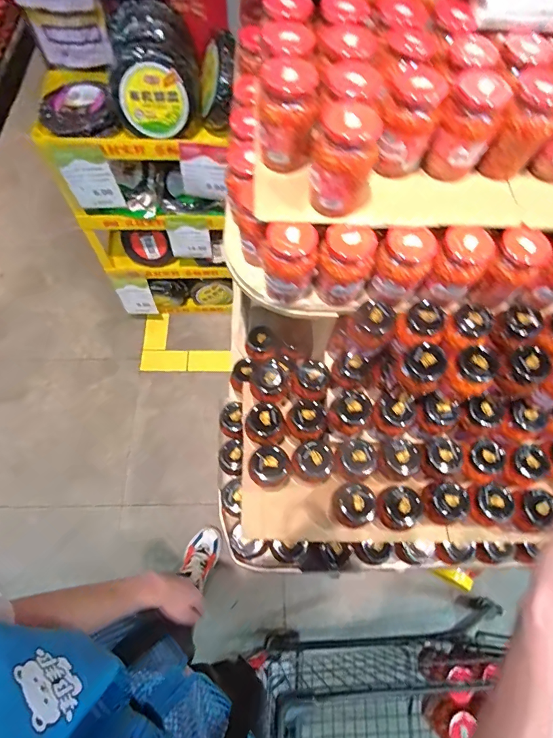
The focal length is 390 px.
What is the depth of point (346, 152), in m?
0.477
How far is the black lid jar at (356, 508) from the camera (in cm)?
64.0
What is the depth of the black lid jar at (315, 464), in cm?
67.5
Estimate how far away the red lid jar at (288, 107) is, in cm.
54.7
